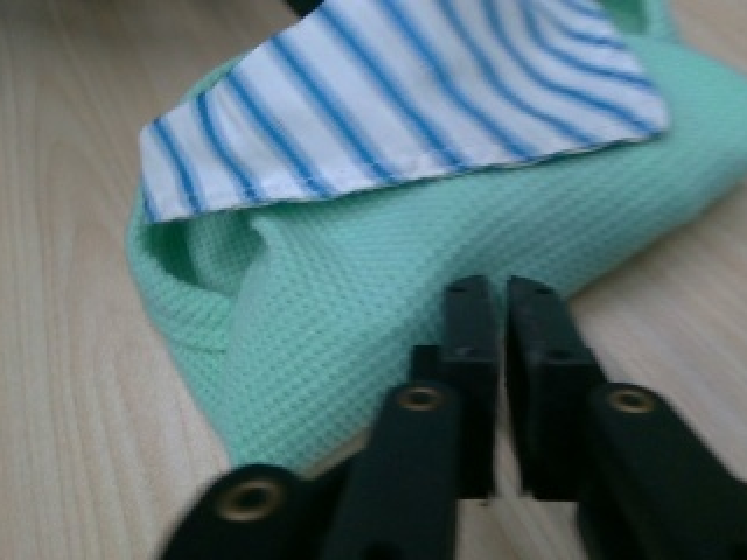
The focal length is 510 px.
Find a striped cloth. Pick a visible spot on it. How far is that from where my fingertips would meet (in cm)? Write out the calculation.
Where the fingertips would meet: at (484, 318), depth ≈ 11.2 cm
Striped cloth: at (400, 92), depth ≈ 11.3 cm
Ahead = object depth − fingertip depth = 11.3 − 11.2 = 0.1 cm
Right of the fingertips ≈ -1.9 cm
Down from the fingertips ≈ -5.0 cm
Straight-line distance = √(ahead² + right² + down²) = √(0.1² + (-1.9)² + (-5.0)²) = 5.3 cm
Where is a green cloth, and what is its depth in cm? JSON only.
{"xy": [290, 288], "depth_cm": 9.0}
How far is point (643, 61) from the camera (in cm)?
12.1
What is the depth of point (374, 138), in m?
0.11
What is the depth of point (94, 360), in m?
0.14
